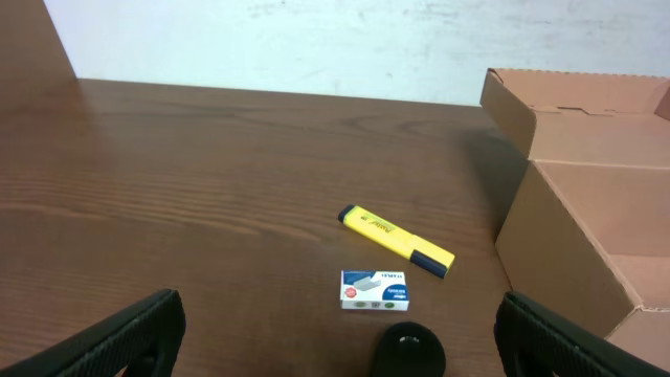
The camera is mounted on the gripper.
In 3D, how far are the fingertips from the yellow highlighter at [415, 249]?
I'd put it at 223 mm.
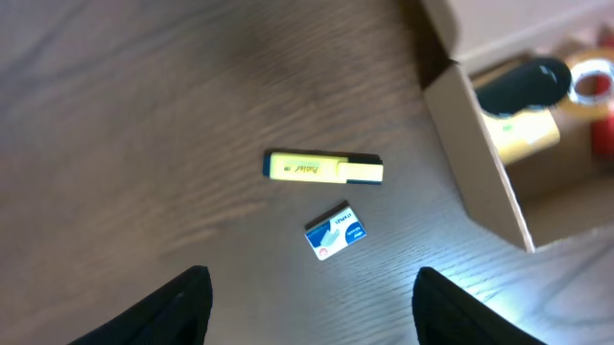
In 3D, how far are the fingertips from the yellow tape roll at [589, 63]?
I'd put it at 308 mm.
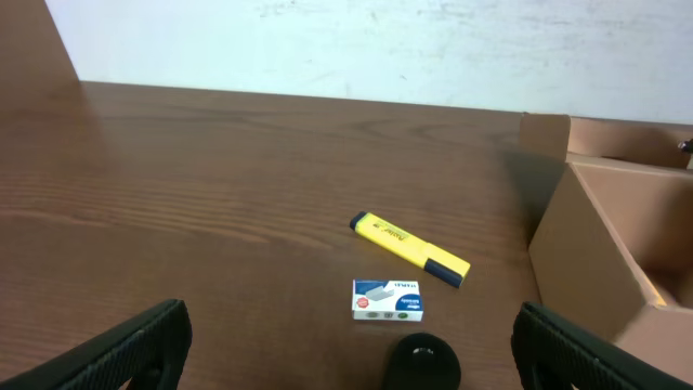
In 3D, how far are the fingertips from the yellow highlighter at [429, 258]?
I'd put it at 223 mm.
